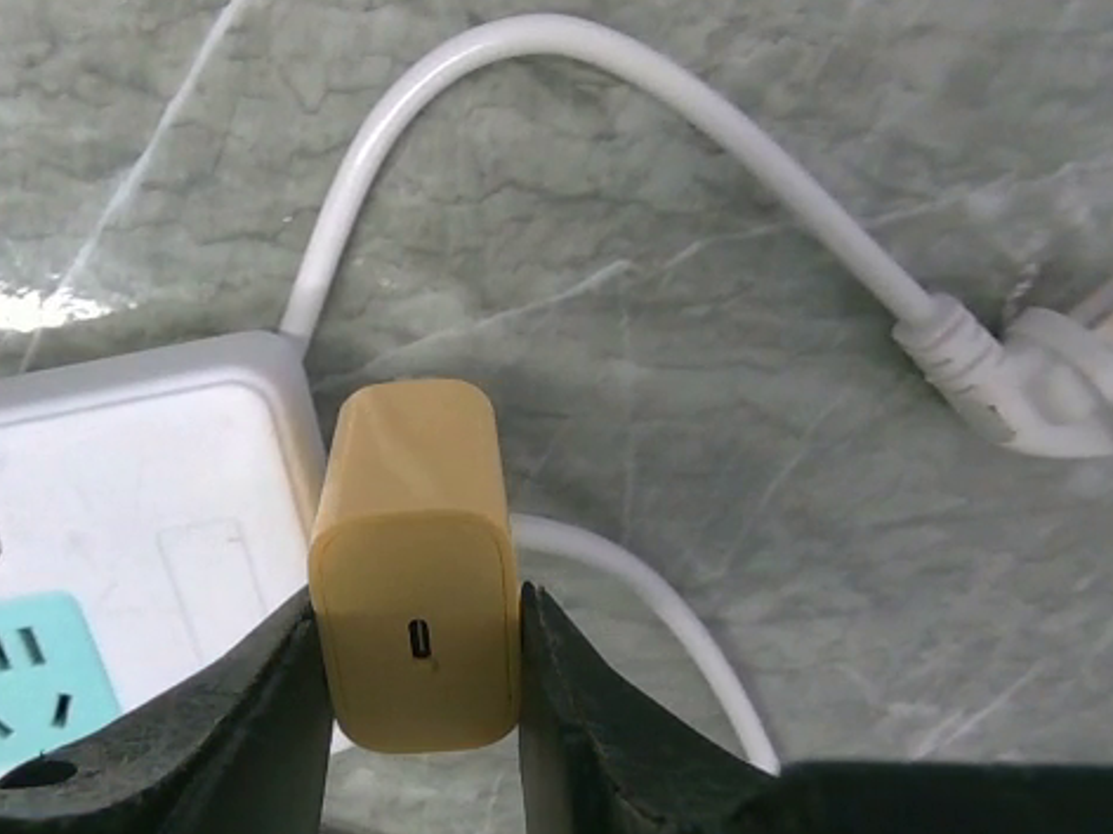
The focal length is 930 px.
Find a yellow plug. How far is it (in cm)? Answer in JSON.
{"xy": [411, 550], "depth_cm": 12.0}
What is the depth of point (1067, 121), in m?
0.176
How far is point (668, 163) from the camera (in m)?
0.173
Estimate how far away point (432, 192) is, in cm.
17.2
